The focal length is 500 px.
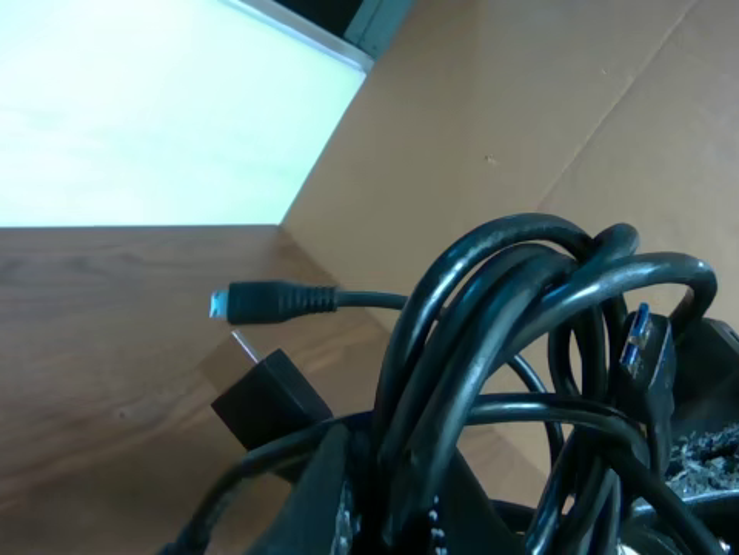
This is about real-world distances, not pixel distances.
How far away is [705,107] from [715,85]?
31mm

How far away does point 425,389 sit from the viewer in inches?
3.25

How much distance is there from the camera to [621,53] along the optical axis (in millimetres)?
739

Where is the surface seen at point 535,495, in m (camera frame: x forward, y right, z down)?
(0.777, 0.262, 0.345)

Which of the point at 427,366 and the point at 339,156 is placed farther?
the point at 339,156

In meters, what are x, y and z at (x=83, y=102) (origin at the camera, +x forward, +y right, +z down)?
(0.597, -0.334, -0.205)

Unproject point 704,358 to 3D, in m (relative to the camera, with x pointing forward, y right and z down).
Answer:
(0.179, 0.125, 0.030)

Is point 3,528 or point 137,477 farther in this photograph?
point 137,477

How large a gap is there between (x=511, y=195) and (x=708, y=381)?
693 millimetres

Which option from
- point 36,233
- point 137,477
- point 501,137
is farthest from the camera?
point 501,137

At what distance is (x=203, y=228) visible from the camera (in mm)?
882

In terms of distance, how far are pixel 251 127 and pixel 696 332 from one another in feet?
2.494

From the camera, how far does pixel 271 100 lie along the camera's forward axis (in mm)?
815

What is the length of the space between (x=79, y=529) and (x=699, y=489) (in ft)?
1.449

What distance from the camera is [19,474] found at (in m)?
0.412

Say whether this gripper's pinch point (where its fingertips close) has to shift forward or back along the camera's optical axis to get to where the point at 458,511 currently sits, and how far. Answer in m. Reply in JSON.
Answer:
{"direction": "back", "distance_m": 0.030}

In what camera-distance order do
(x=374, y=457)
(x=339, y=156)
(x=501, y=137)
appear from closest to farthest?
(x=374, y=457) → (x=501, y=137) → (x=339, y=156)

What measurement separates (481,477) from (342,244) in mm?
498

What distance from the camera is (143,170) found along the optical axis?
0.721 metres

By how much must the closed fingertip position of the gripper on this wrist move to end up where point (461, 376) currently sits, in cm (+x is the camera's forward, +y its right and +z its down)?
(-1.7, 1.1, -1.8)

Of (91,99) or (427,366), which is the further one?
(91,99)

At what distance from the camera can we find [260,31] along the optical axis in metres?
0.714

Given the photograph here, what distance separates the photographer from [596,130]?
76.5cm

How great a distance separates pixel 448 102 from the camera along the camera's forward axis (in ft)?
2.866

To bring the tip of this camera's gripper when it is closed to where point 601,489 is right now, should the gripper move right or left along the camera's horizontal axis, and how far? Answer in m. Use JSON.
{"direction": "right", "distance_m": 0.049}

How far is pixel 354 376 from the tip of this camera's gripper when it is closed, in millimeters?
691

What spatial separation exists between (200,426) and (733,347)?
504 millimetres
